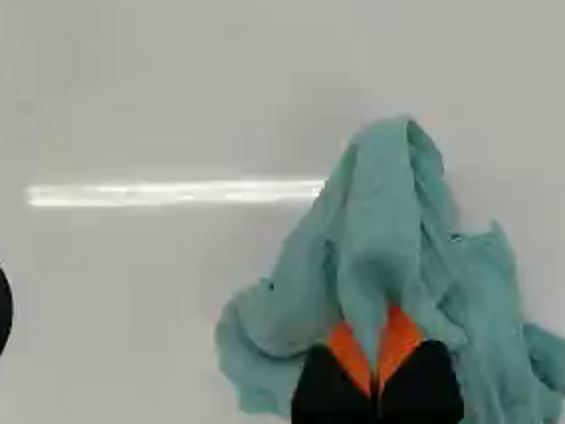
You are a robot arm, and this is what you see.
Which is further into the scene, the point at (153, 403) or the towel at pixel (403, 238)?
point at (153, 403)
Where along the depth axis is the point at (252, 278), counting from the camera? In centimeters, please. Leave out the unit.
26.8
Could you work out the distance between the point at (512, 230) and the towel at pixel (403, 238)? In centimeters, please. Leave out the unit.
10.1
